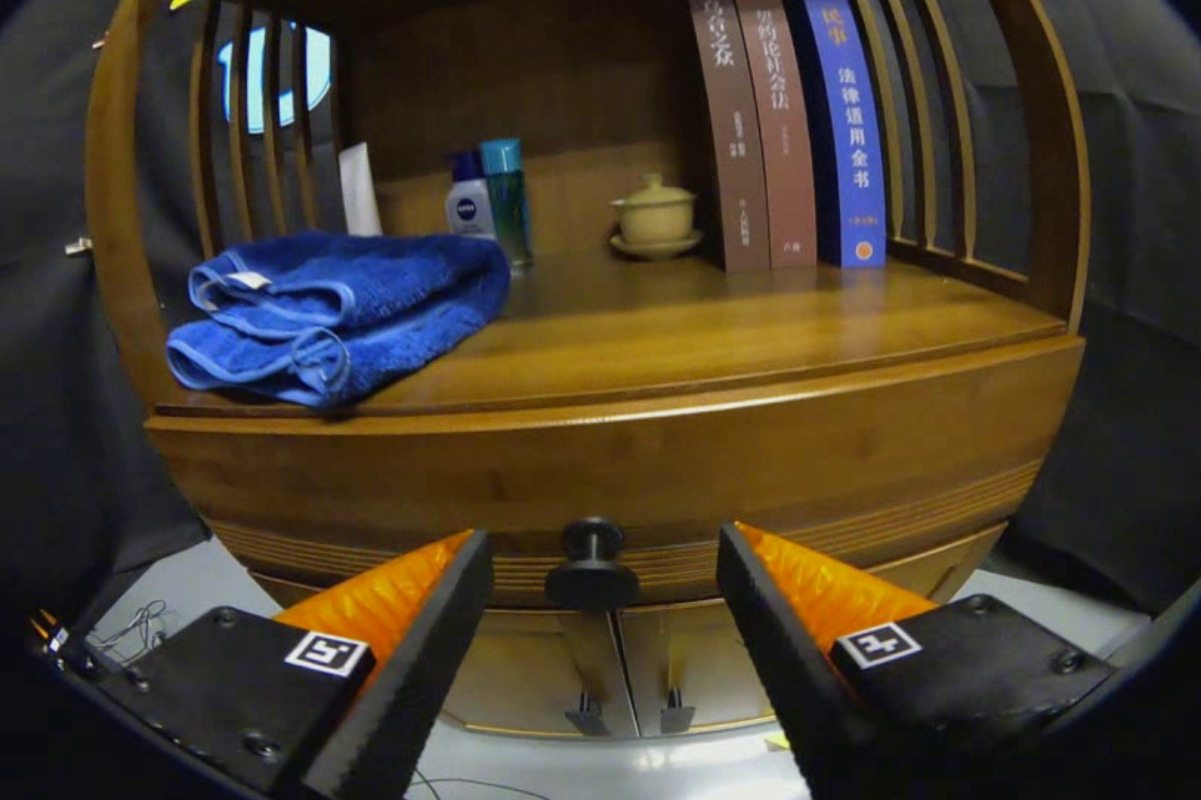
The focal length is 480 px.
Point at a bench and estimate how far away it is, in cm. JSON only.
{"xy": [710, 324], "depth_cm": 24.4}
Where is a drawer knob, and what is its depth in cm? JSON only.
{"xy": [592, 561], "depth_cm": 16.8}
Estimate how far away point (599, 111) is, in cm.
45.2
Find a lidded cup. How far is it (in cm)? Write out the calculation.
Pixel: (655, 213)
Endpoints: (616, 217), (692, 217)
Apparent span = 692 - 616 = 76 px
Real span ≈ 6.7 cm
Distance = focal length · real span / apparent span = 480 · 6.7 / 76 = 42.3 cm
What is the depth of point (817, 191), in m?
0.337
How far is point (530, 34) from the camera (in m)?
0.419
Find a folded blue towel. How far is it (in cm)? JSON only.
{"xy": [332, 314], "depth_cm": 20.6}
